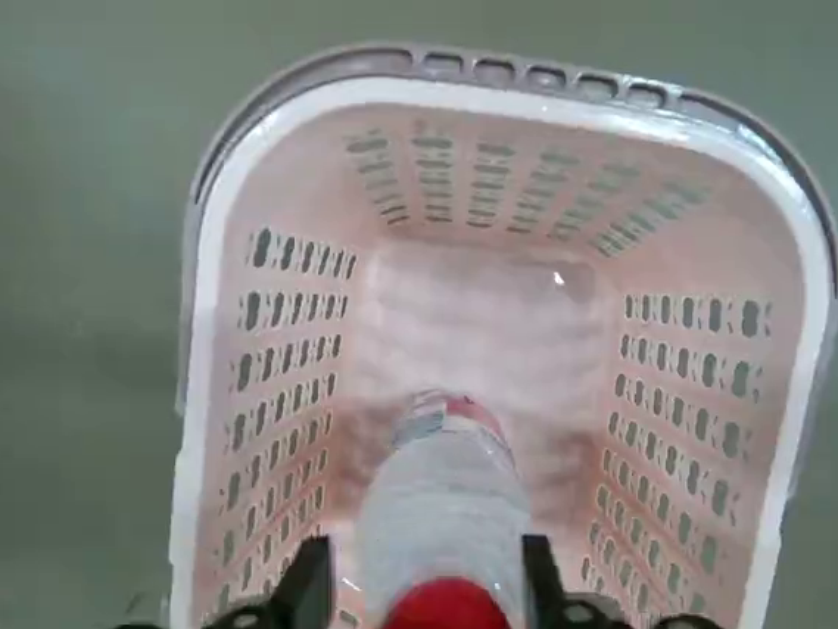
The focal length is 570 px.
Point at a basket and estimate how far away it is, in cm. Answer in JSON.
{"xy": [592, 251], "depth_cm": 31.7}
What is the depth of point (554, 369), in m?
0.342
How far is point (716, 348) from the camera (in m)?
0.227
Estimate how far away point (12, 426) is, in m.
0.353
